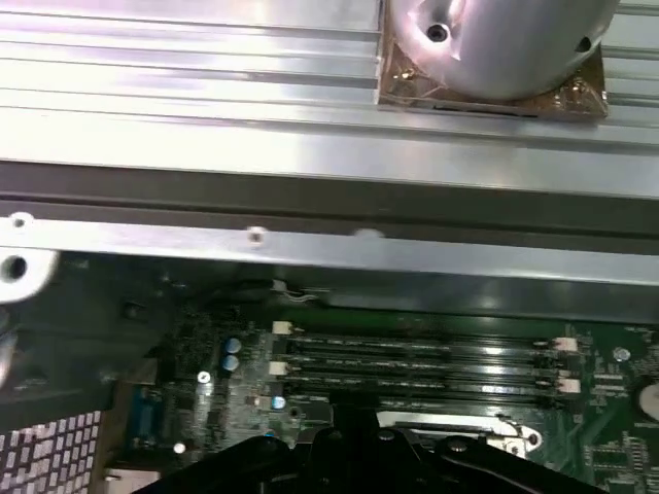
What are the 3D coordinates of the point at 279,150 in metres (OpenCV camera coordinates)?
(-0.033, -0.070, 0.281)

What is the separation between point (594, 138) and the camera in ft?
0.932

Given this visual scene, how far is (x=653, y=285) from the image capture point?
0.276 feet

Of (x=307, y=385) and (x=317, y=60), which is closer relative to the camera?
(x=307, y=385)

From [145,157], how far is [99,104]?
2.20 inches

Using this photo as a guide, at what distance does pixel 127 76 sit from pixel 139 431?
24.1 centimetres

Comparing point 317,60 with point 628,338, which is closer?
point 628,338

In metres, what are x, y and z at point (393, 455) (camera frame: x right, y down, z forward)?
(0.018, 0.054, 0.108)

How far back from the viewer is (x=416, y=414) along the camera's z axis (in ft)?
0.713

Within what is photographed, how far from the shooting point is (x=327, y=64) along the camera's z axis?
0.298m

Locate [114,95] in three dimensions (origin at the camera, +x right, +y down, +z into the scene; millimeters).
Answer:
(-151, -112, 286)

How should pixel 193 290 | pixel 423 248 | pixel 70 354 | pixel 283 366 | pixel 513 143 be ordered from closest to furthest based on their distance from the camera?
1. pixel 423 248
2. pixel 70 354
3. pixel 193 290
4. pixel 283 366
5. pixel 513 143

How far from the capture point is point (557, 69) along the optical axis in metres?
0.263

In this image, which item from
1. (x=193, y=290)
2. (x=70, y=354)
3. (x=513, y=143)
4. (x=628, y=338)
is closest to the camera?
(x=70, y=354)

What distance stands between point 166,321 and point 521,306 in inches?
6.72

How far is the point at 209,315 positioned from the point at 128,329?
0.272ft

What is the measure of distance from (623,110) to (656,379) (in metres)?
0.186

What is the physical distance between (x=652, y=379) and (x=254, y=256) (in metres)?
0.248

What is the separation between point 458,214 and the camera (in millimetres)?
86

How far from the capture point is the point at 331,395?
8.65 inches

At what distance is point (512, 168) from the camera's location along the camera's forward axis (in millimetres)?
280

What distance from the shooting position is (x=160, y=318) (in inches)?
6.87

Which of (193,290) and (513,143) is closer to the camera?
(193,290)
